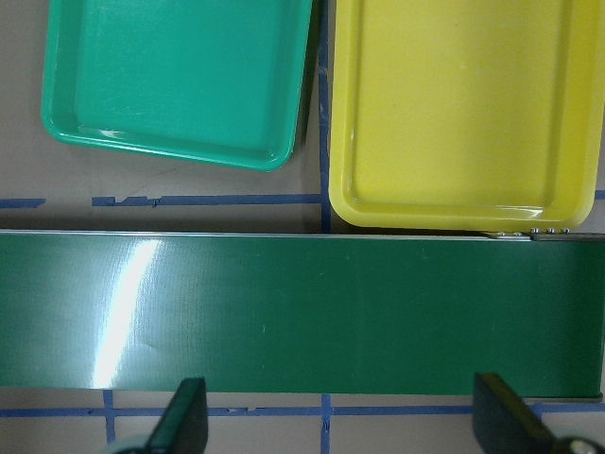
the spot at pixel (460, 201) camera depth (cm)	46.3
the spot at pixel (319, 291) depth (cm)	40.4
depth of the spot at pixel (532, 116) (cm)	45.2
the spot at pixel (22, 64) camera range (cm)	45.4
the spot at pixel (121, 62) distance to camera (cm)	45.0
